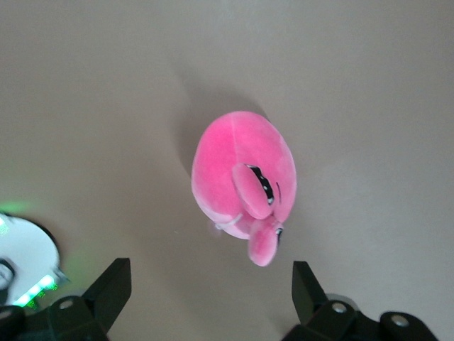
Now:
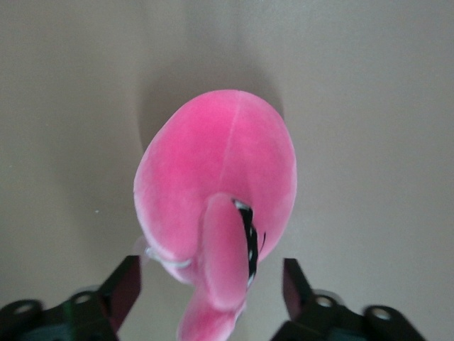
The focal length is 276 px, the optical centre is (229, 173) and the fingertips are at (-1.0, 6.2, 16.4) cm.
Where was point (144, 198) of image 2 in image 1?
[201, 193]
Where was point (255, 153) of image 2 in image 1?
[251, 141]
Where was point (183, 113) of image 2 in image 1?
[204, 138]
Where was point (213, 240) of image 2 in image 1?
[240, 182]
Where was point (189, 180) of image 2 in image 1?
[221, 170]
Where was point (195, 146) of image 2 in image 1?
[217, 151]
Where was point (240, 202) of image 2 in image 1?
[249, 165]
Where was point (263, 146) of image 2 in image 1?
[255, 135]
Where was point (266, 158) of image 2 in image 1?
[259, 141]
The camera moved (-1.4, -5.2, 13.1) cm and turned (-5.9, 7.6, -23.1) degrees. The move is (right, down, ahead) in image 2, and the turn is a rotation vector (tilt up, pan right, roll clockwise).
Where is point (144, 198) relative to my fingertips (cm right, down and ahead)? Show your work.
Same point in image 1: (201, 193)
Lens distortion: small
With the camera's turn undone = (201, 193) rotated by (5.9, -7.6, 23.1) degrees = (164, 145)
Shift in y = 145 - 198 = -53 px
Pixels from centre = 145 - 173 = -28 px
Depth = (focal length * move down - pixels from centre * move ahead) / shift = (276 * (-5.2) - (-28) * 13.1) / (-53) = (-1435.2 - (-366.8)) / (-53) = -1068.4 / (-53) = 20.2 cm
Right of the camera = (x - centre x) * depth / focal length = (144 - 229) * 20.2 / 276 = -6.2 cm
Down from the camera = (y - centre y) * depth / focal length = (198 - 173) * 20.2 / 276 = 1.8 cm
From the fingertips = (right, down, depth) - fingertips = (-6.2, 1.8, 20.2) - (-1.0, 6.2, 16.4) = (-5.2, -4.4, 3.8) cm
Between the fingers? no
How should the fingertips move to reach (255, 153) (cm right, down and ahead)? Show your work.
Same point in image 1: (251, 141)
Lens distortion: small
With the camera's turn undone = (251, 141) rotated by (5.9, -7.6, 23.1) degrees = (232, 117)
Shift in y = 117 - 153 = -36 px
Pixels from centre = 117 - 173 = -56 px
Depth = (focal length * move down - pixels from centre * move ahead) / shift = (276 * (-5.2) - (-56) * 13.1) / (-36) = (-1435.2 - (-733.6)) / (-36) = -701.6 / (-36) = 19.5 cm
Right of the camera = (x - centre x) * depth / focal length = (255 - 229) * 19.5 / 276 = 1.8 cm
Down from the camera = (y - centre y) * depth / focal length = (153 - 173) * 19.5 / 276 = -1.4 cm
From the fingertips = (right, down, depth) - fingertips = (1.8, -1.4, 19.5) - (-1.0, 6.2, 16.4) = (2.8, -7.6, 3.1) cm
Between the fingers? no
